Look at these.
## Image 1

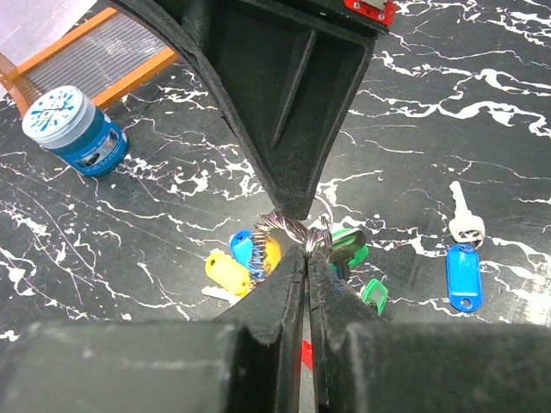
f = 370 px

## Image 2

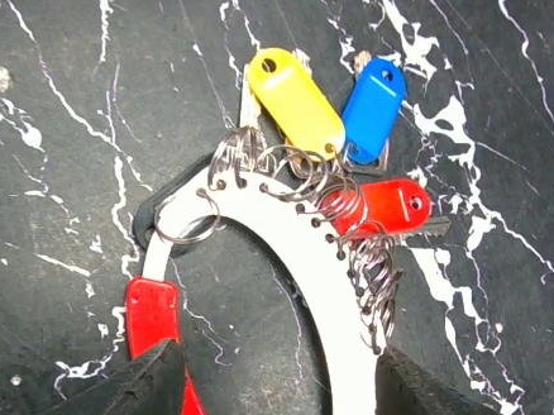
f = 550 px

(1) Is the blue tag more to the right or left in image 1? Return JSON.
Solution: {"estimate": "right"}
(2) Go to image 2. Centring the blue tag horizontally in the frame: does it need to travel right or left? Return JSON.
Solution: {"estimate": "left"}
